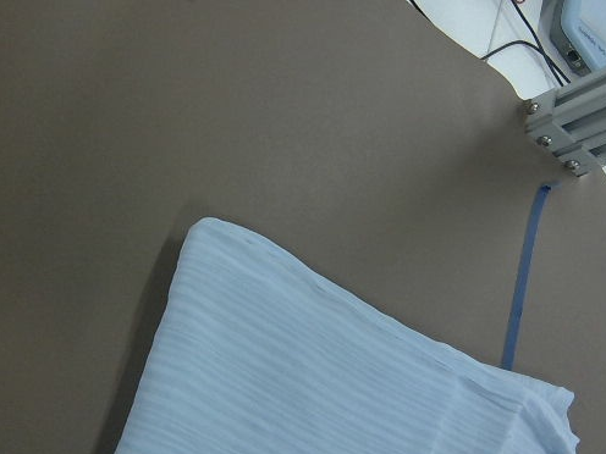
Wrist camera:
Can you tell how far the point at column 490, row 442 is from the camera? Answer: 34.0 cm
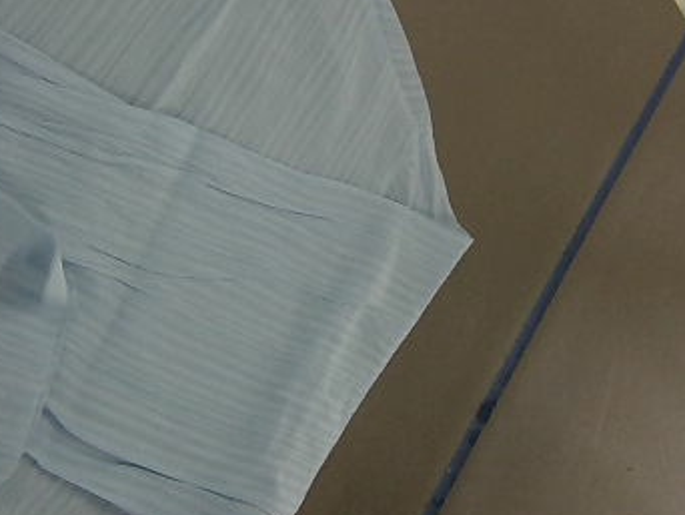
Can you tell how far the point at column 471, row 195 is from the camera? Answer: 48.8 cm
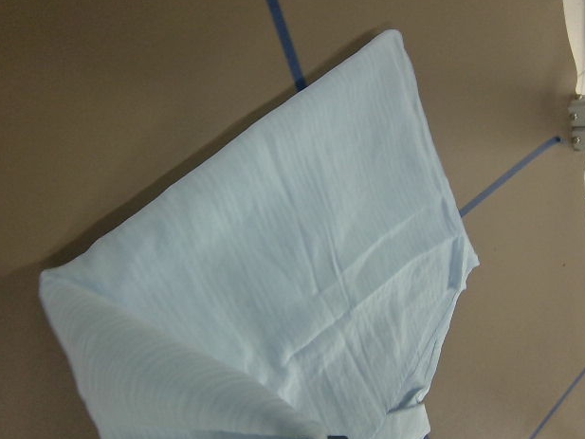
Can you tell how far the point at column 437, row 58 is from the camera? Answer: 43.9 cm
